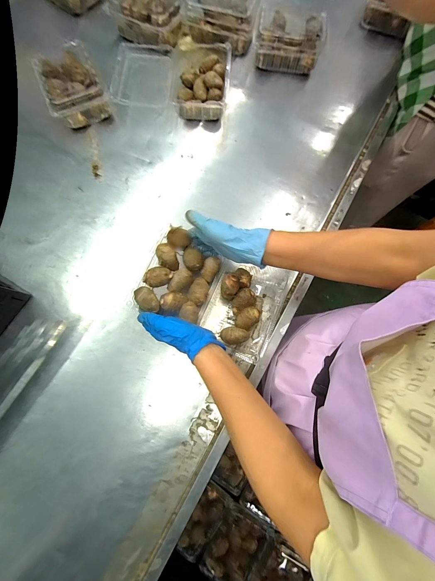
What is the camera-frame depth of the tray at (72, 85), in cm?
58.1
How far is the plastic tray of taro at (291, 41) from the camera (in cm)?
61.8
